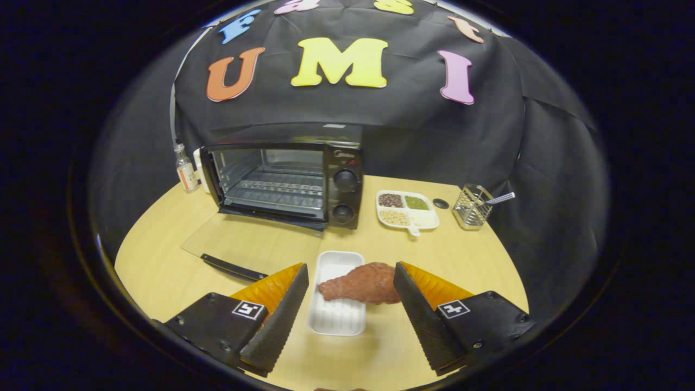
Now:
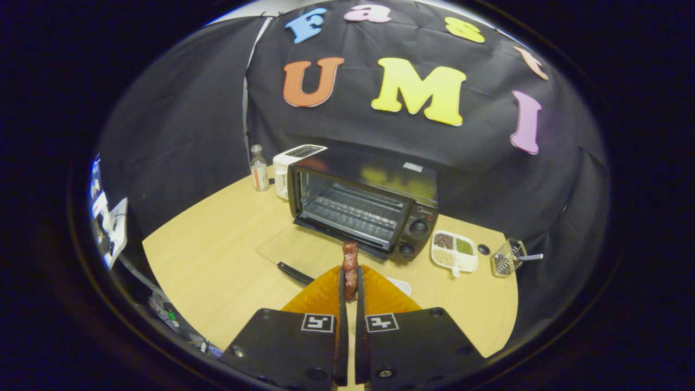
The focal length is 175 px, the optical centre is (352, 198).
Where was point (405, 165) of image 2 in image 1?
[325, 125]
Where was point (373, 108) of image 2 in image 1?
[293, 85]
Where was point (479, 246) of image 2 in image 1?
[434, 201]
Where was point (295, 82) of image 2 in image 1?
[217, 78]
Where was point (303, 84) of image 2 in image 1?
[225, 78]
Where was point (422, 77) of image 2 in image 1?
[342, 49]
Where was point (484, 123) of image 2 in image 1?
[409, 81]
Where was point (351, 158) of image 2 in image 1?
[265, 130]
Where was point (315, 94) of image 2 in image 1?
[236, 85]
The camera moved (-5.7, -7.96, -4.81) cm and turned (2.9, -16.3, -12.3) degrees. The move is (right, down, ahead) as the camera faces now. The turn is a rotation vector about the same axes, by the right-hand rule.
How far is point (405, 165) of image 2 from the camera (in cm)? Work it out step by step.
In image 1: (325, 125)
Lens distortion: too large to triangulate
Depth by eye ≈ 45.1 cm
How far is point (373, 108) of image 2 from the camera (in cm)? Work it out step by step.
In image 1: (293, 85)
Lens distortion: too large to triangulate
Depth by eye ≈ 58.5 cm
